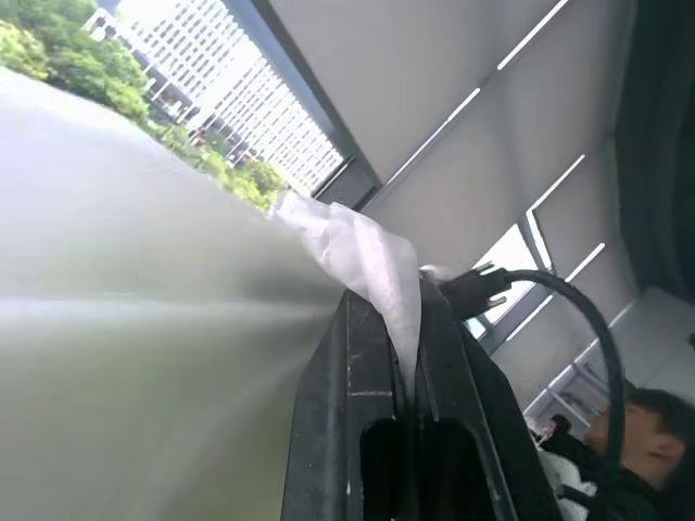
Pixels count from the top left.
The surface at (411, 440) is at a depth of 2.5 in.
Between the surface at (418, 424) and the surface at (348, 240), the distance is 1.5 in.
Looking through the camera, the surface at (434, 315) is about 2.9 in away.
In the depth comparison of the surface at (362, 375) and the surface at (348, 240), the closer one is the surface at (362, 375).
